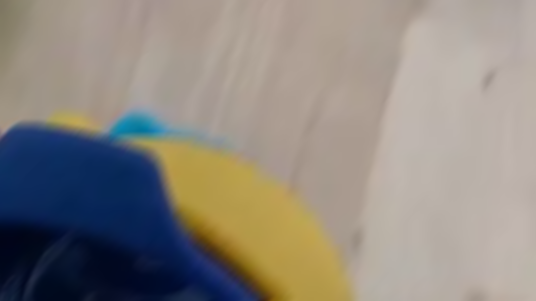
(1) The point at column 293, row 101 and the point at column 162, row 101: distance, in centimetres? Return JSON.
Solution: {"value_cm": 5}
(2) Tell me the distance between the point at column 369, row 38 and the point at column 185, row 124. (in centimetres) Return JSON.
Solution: {"value_cm": 8}
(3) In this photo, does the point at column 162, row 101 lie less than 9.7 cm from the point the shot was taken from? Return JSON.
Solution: {"value": false}
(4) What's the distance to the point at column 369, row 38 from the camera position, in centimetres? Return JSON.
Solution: {"value_cm": 25}
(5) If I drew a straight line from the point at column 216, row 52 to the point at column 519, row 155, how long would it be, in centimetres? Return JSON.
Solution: {"value_cm": 12}
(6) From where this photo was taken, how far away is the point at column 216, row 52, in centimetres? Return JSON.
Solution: {"value_cm": 24}
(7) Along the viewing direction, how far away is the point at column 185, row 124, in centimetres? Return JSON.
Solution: {"value_cm": 23}
